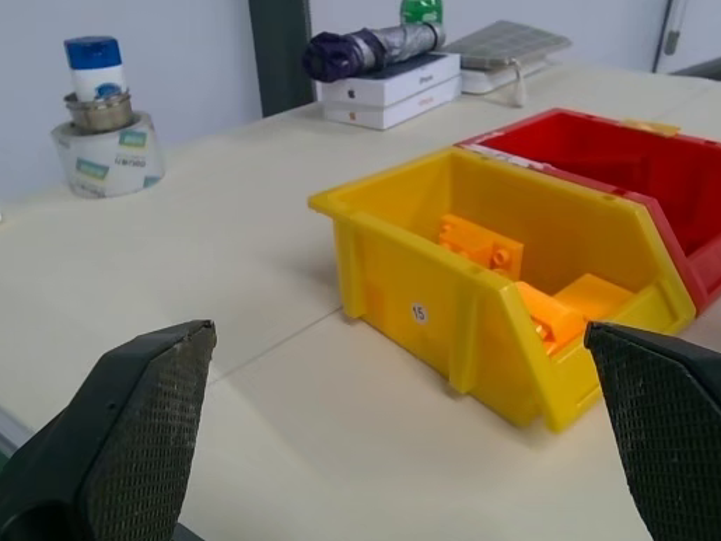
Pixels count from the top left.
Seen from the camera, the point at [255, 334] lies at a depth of 13.0 inches.
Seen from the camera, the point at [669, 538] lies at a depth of 3.0 inches.
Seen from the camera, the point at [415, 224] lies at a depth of 14.4 inches.
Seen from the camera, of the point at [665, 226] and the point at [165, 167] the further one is the point at [165, 167].
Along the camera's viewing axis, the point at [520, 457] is 9.4 inches out.
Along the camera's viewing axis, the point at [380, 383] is 11.3 inches out.
